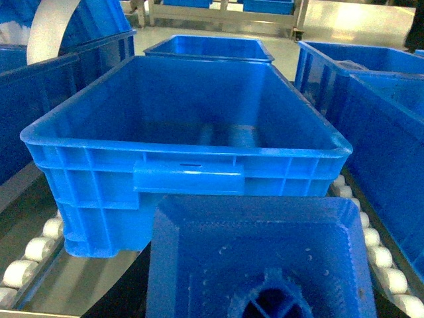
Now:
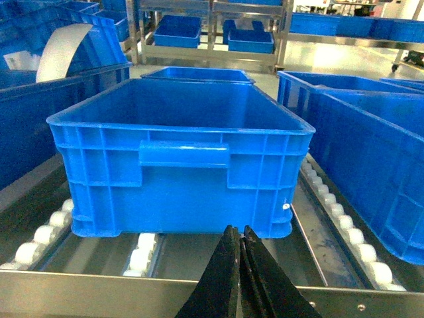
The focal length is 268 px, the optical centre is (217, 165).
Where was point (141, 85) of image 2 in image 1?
[144, 64]
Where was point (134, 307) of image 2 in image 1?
out of view
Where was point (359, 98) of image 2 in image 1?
[394, 83]
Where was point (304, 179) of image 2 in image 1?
hidden
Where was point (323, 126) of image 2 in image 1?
[350, 117]
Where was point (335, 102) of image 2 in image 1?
[368, 91]
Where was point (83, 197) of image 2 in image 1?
[73, 218]
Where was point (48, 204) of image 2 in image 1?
[43, 205]
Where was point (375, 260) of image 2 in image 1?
[406, 292]
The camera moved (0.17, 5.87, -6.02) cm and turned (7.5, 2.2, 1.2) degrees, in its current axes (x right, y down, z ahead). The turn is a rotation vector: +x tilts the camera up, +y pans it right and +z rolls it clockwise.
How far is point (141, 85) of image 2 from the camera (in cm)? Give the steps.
Same point in image 1: (144, 64)
Lens distortion: small
Without the rotation = (144, 64) rotated by (-7.5, -2.2, -1.2) degrees = (134, 103)
Disparity in y = 103 − 85 = 18 px
Pixels from centre = 103 − 165 = -62 px
Depth = (focal length × move down − pixels from centre × move ahead) / disparity = (268 × 5.87 − (-62) × (-6.02)) / 18 = (1573.16 − 373.24) / 18 = 1199.92 / 18 = 66.7 cm
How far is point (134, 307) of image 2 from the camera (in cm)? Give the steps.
Same point in image 1: out of view, so can't triangulate
Depth ≈ 30.0 cm
